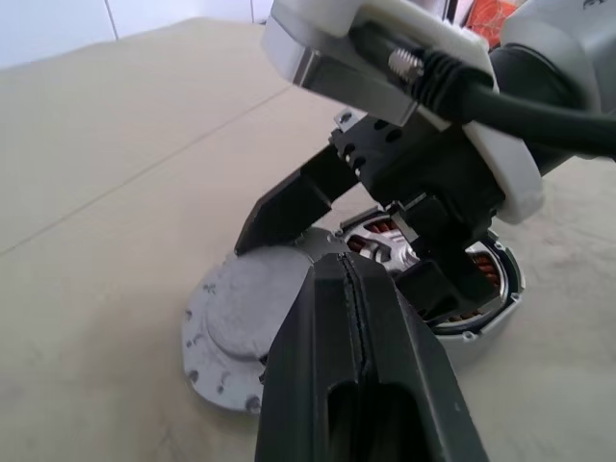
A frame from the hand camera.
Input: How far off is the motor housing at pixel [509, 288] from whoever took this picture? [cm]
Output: It's 17.8 cm away.
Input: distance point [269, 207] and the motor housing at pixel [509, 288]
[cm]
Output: The distance is about 11.9 cm.
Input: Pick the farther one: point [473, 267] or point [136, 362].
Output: I think point [136, 362].
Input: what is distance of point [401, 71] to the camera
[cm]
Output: Approximately 8.5 cm.
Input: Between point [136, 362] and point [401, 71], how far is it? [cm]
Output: ~15.8 cm
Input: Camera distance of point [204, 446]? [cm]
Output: Somewhere near 14.3 cm.
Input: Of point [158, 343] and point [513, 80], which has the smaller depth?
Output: Point [513, 80] is nearer the lens.
